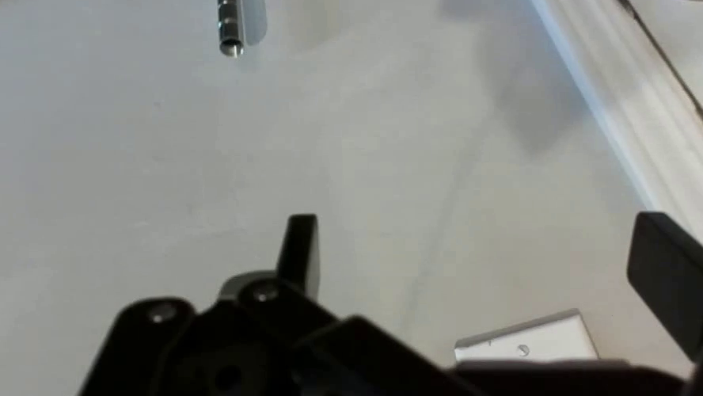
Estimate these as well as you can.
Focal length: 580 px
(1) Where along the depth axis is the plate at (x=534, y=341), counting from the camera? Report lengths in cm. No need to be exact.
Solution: About 36 centimeters
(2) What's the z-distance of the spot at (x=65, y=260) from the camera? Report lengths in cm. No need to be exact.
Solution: About 50 centimeters
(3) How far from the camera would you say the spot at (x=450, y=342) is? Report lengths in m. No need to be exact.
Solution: About 0.38 meters
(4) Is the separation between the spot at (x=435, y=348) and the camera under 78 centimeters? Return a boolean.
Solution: True
